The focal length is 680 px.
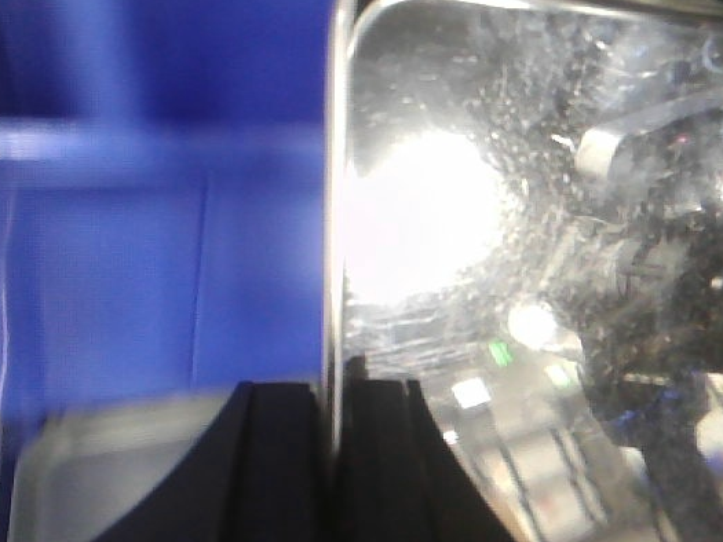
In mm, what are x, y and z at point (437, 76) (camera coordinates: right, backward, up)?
(17, -154, 45)

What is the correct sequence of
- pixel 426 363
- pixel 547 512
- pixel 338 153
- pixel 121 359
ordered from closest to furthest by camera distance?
pixel 338 153, pixel 426 363, pixel 547 512, pixel 121 359

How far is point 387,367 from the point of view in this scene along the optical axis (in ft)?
0.52

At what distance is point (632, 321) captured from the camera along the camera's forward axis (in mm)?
184

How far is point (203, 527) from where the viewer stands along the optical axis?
3.05 inches

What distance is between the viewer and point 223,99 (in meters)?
0.63

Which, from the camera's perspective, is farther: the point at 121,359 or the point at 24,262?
the point at 121,359

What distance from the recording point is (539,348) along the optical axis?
6.97 inches

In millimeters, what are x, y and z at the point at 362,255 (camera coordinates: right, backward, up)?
(0, -155, 4)

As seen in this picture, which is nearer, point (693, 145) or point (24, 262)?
point (693, 145)

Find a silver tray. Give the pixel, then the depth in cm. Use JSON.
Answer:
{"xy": [510, 202], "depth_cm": 16.6}

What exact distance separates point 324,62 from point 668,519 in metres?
0.50

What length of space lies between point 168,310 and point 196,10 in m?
0.31

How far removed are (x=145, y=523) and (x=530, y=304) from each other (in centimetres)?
11.8

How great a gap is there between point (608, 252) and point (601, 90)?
0.04 m

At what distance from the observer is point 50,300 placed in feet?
1.01

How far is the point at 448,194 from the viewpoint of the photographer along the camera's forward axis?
0.16 meters

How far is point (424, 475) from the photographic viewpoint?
0.09 metres
